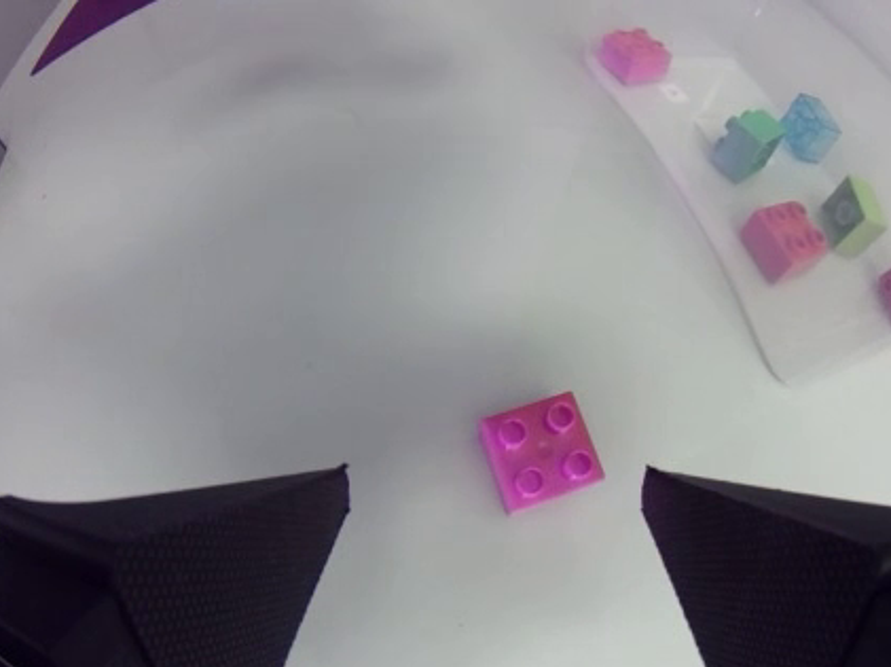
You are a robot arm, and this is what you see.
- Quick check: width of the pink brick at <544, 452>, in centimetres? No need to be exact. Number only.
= 3
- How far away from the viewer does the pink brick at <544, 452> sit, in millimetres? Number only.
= 148
